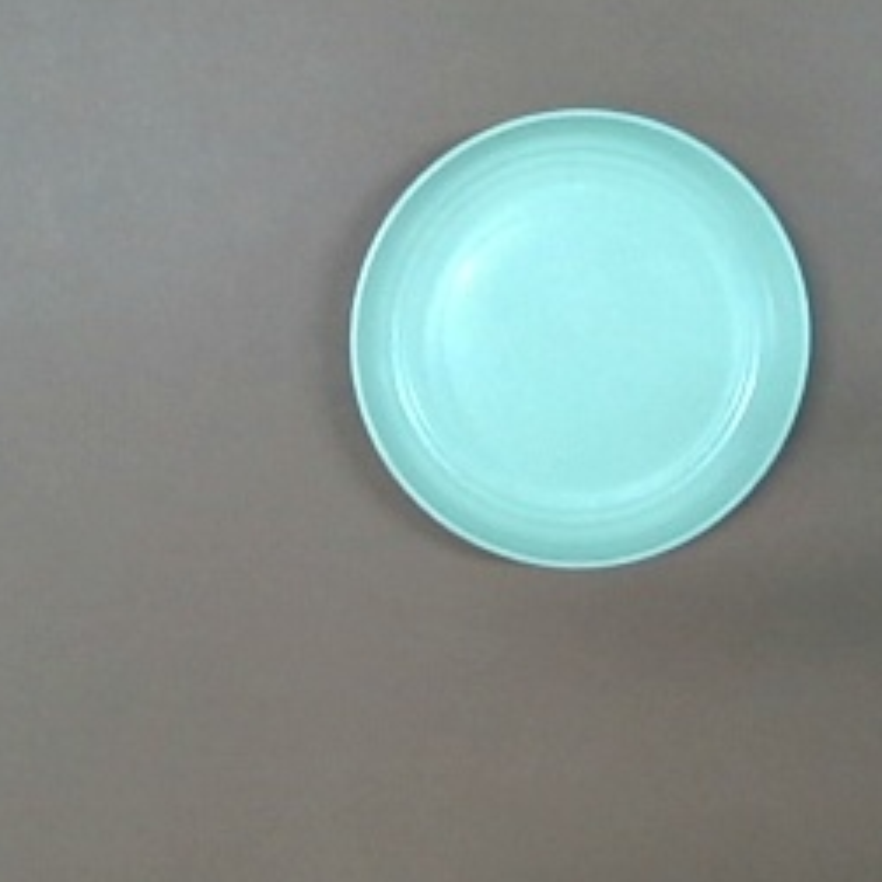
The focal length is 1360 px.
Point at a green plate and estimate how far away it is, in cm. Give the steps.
Location: (579, 341)
Edges: (476, 547), (682, 133)
Apparent size = √((682 − 476)² + (547 − 133)²) = 462 px
True size ≈ 20.0 cm
Distance from the camera = focal length × true size / apparent size = 1360 × 20.0 / 462 = 58.9 cm
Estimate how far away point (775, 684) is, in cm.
63.5
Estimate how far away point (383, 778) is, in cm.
64.8
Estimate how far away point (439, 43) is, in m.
0.598
